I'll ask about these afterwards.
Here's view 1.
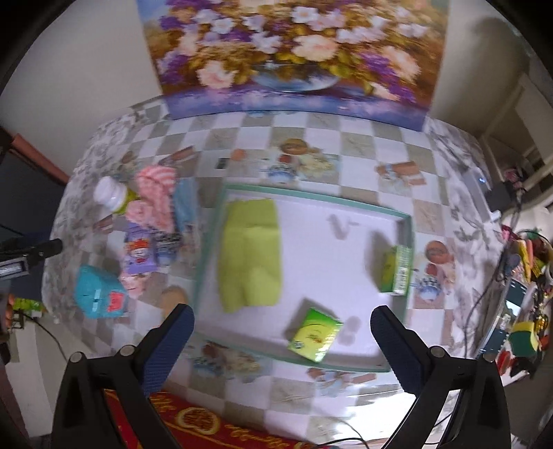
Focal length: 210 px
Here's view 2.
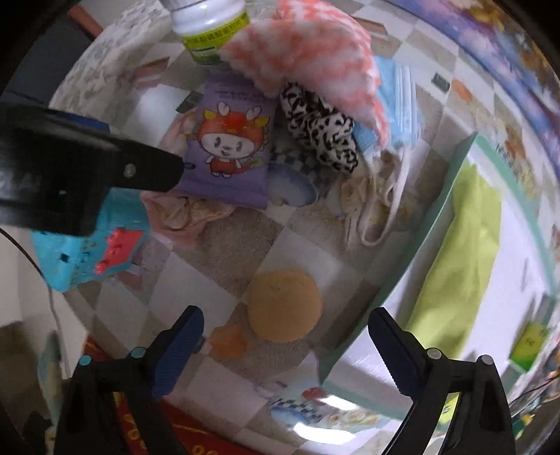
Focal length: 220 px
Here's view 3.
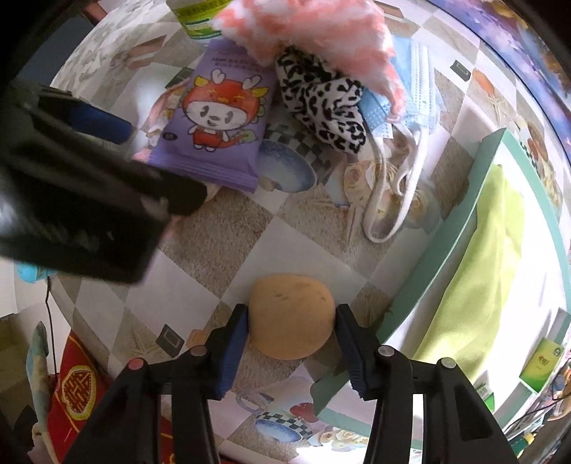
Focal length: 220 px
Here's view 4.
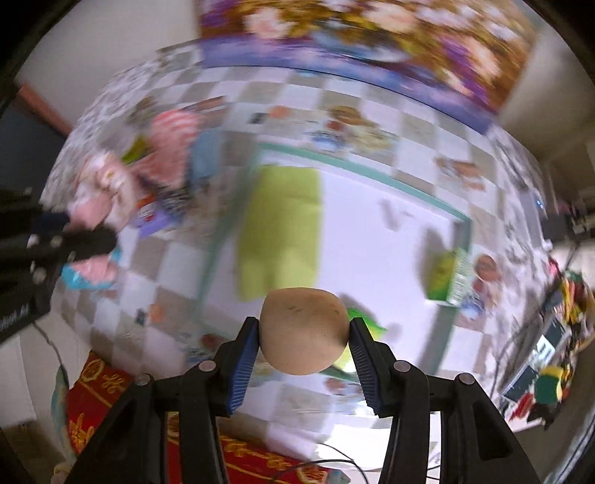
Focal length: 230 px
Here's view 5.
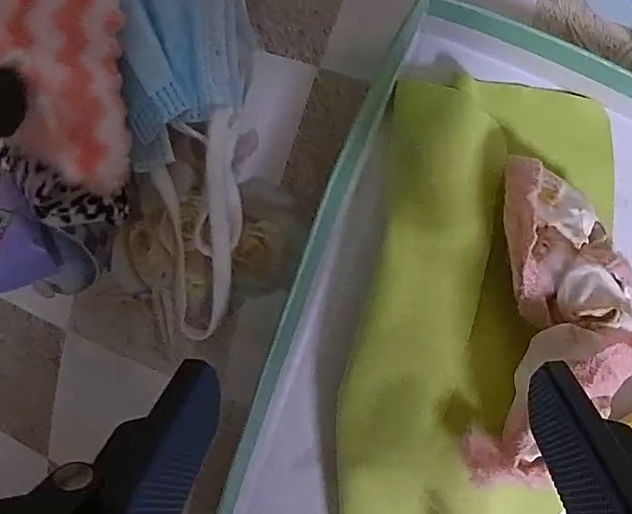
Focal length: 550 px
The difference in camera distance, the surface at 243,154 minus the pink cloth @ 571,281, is 44 mm.
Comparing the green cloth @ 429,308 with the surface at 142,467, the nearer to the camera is the surface at 142,467.
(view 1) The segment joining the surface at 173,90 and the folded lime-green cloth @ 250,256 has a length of 430 mm.
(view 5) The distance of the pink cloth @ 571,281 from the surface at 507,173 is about 40 mm.
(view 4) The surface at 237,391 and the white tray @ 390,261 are 239 mm apart.
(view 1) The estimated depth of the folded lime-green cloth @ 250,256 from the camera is 291 mm.
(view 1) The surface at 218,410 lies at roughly 256 mm from the camera.
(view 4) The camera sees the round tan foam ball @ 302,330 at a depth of 107 mm.
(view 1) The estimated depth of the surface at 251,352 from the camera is 268 mm.
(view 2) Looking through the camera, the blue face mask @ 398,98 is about 114 mm away.
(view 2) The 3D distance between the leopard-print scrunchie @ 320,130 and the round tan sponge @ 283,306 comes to 110 mm.
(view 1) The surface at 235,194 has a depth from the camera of 339 mm.
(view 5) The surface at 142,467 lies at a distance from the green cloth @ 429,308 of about 101 mm.
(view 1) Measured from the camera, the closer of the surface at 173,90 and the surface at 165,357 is the surface at 165,357.
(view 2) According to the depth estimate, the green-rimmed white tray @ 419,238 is 127 mm from the camera.
